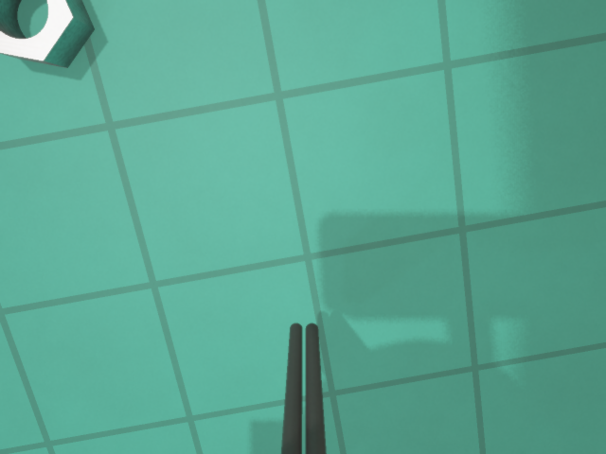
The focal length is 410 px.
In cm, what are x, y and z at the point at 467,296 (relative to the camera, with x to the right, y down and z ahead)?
(6.0, 2.5, 15.0)

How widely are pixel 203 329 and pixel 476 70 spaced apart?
129 millimetres

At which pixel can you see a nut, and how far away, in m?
[54,38], 0.114 m

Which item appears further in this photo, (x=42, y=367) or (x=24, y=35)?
(x=42, y=367)

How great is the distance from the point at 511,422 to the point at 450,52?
0.141m

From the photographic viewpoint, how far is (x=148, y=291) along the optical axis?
0.145 meters

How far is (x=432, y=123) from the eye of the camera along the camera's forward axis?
136mm

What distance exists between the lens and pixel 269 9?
12.7 centimetres

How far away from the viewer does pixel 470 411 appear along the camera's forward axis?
161 mm

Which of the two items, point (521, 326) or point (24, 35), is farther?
point (521, 326)

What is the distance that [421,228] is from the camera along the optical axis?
144 mm

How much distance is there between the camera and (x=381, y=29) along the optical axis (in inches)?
5.09

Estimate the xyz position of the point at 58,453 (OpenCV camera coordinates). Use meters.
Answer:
(-0.094, 0.087, 0.158)

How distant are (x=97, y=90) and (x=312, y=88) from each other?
2.70 inches

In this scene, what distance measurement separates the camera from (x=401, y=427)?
161 millimetres

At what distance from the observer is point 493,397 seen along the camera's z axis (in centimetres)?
16.0

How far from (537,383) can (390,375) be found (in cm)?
5.8
